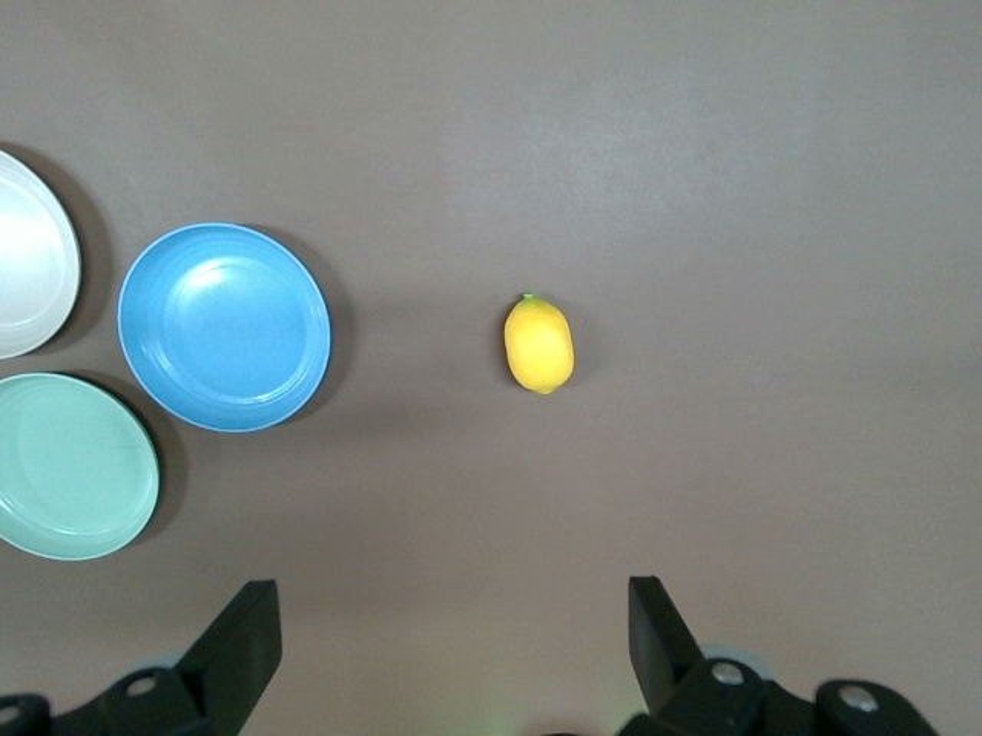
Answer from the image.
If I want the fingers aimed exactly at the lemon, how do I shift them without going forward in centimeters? 5.2 cm right, 5.4 cm up
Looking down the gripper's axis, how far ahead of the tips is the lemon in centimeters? Approx. 36.4 cm
